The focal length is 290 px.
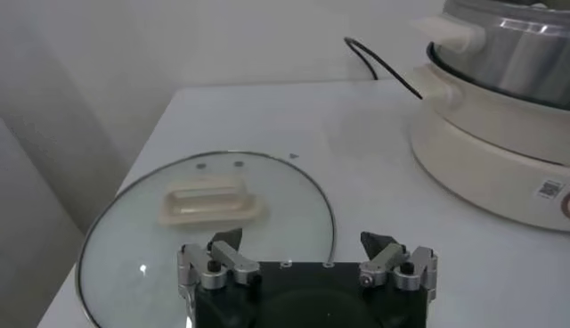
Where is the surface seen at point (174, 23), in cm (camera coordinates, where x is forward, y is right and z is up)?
(55.8, -21.6, 27.1)

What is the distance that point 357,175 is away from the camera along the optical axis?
1.343ft

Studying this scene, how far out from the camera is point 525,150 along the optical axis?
0.29 metres

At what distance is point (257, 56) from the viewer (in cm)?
60.4

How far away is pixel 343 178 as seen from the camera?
0.41 m

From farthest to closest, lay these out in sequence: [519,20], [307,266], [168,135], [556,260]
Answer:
1. [168,135]
2. [556,260]
3. [519,20]
4. [307,266]

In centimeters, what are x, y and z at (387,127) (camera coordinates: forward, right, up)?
(49.7, 17.2, 6.3)

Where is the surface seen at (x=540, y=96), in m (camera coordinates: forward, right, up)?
(0.265, 0.232, 0.063)

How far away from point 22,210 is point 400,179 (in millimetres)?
714

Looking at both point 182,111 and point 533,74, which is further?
point 182,111

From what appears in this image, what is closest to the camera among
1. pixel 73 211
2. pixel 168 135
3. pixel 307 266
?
pixel 307 266

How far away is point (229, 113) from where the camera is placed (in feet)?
1.79

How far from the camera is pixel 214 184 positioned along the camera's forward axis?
0.32m

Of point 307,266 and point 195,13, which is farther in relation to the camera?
point 195,13

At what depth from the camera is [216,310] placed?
0.13m

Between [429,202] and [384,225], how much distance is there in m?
0.07

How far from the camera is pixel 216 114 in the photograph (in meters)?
0.55

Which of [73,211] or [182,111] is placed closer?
[182,111]

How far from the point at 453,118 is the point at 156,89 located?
0.57 meters

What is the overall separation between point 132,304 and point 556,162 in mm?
423

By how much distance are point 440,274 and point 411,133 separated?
22.7 cm

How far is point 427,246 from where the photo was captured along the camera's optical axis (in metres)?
0.32

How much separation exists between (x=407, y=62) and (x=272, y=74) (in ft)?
0.95
